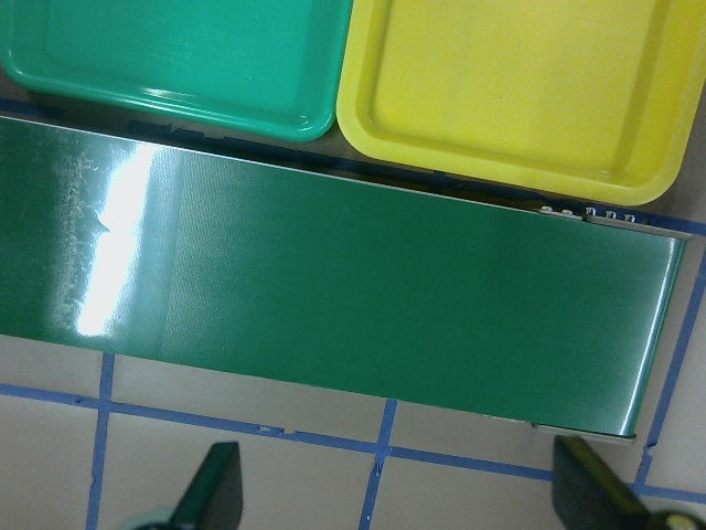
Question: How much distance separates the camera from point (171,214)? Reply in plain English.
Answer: Around 35.2 centimetres.

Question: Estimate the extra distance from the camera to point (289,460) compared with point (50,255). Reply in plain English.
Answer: Approximately 9.9 centimetres.

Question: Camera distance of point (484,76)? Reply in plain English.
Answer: Approximately 39.8 centimetres.

